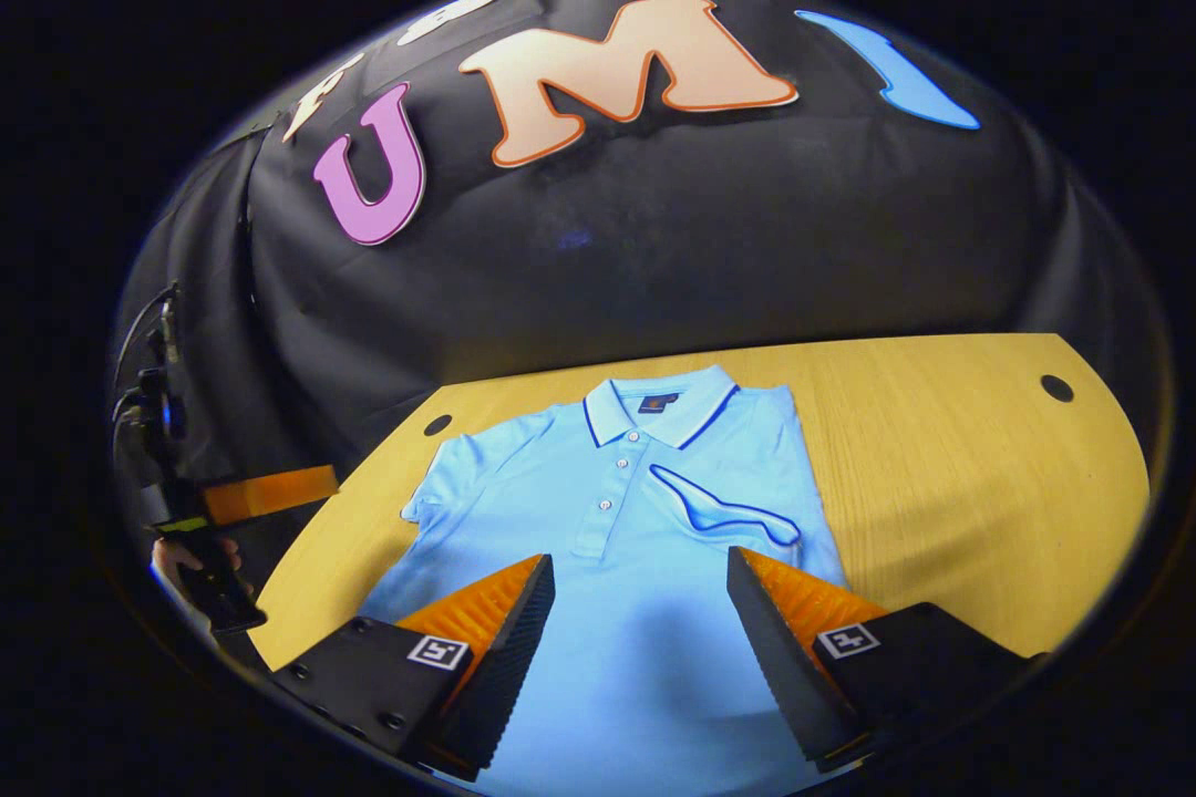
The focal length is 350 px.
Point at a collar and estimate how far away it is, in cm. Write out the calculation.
Position in the image: (703, 385)
Opposite edges: (587, 421), (724, 403)
Span in pixels = √((724 − 587)² + (421 − 403)²) = 138 px
Physical span ≈ 14.7 cm
Depth = focal length × physical span / span in pixels = 350 × 14.7 / 138 = 37.3 cm
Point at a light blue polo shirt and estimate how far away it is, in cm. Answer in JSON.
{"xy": [633, 479], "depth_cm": 29.1}
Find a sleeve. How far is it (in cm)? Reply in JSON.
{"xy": [472, 455], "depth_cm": 39.0}
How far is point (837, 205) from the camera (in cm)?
27.5
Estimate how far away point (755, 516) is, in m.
0.201
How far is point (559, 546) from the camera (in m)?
0.251
